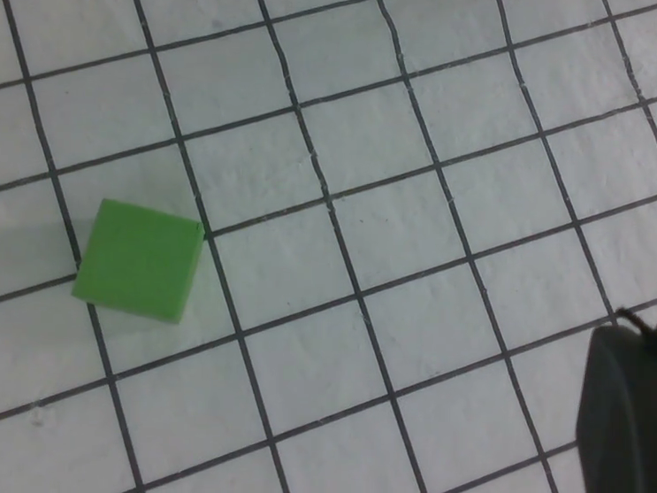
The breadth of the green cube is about 3.6 centimeters.
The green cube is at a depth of 26.6 centimeters.
